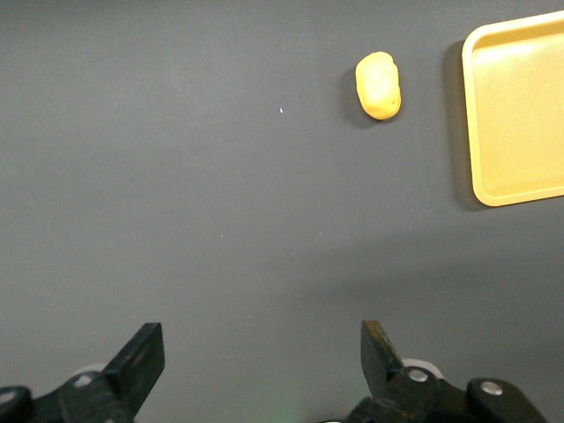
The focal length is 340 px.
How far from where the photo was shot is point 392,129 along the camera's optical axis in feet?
1.740

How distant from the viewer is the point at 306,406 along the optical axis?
2.002ft

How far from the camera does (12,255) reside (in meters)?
0.560

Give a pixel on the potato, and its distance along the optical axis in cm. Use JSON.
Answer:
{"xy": [379, 86], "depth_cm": 47.7}

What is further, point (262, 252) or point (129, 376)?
point (262, 252)

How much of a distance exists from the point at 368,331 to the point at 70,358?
0.643 meters

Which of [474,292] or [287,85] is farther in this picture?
[474,292]

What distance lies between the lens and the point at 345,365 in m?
0.597

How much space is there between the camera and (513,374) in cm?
60.2

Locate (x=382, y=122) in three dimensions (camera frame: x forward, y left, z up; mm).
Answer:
(528, -152, 143)

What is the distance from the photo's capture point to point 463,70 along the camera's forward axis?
490mm

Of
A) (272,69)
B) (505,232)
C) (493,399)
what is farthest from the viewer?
(505,232)

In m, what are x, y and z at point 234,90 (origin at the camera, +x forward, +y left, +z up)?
(0.519, 0.076, 0.191)

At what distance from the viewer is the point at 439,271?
0.569 metres

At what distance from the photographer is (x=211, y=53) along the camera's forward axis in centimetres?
51.0

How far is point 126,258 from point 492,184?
60.5 centimetres

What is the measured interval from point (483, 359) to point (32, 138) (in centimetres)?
83.6

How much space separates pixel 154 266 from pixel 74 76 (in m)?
0.318
